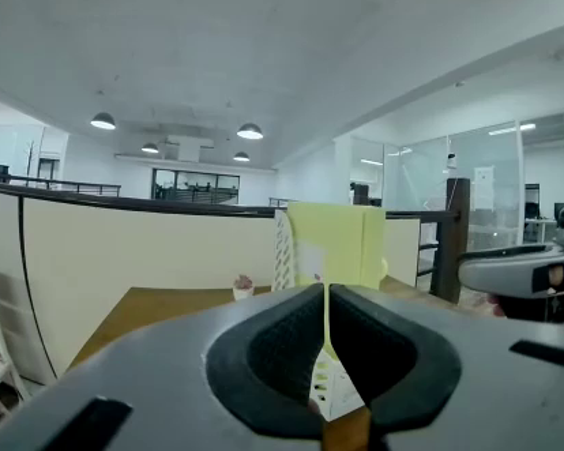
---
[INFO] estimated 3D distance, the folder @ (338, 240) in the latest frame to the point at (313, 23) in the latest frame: 3.27 metres
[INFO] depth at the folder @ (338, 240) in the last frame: 0.27 metres
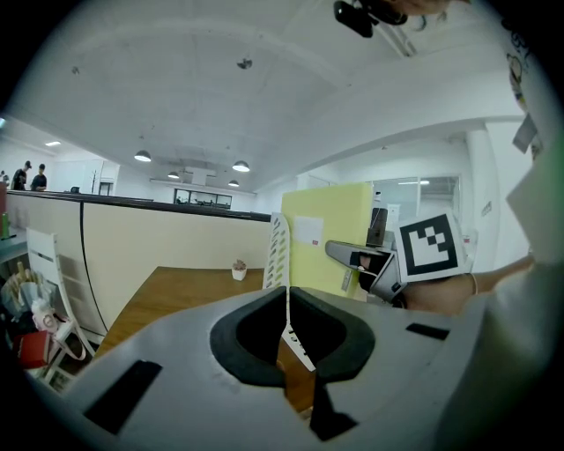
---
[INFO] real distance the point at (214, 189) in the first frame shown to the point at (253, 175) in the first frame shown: 1.17 metres
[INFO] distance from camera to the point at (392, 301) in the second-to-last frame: 0.08 metres
